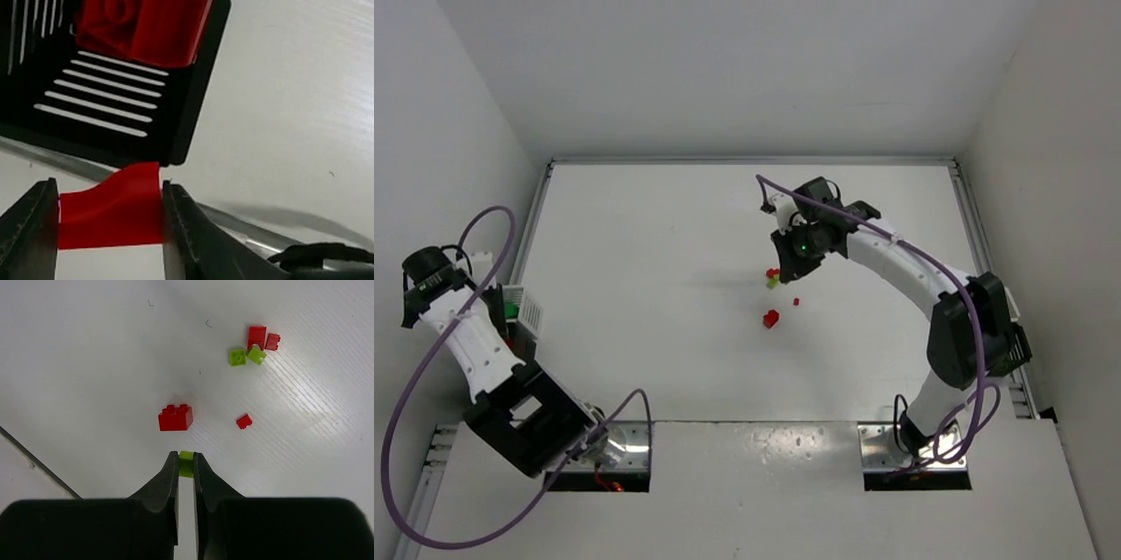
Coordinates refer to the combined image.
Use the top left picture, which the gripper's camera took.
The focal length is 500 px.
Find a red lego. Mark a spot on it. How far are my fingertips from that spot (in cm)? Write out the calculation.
Where the fingertips would meet: at (110, 193), depth ≈ 14.9 cm
Red lego: at (111, 214), depth ≈ 14.6 cm
Forward = object depth - fingertip depth = 14.6 - 14.9 = -0.3 cm
Right of the fingertips ≈ 0.0 cm
Down from the fingertips ≈ 0.6 cm
Straight-line distance = √(forward² + right² + down²) = √((-0.3)² + 0.0² + 0.6²) = 0.7 cm
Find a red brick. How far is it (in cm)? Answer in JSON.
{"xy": [141, 19], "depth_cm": 20.3}
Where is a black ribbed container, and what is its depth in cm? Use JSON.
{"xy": [8, 17], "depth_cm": 19.1}
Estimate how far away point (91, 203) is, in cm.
15.0
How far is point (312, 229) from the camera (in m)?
0.320
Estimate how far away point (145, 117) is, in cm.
22.3
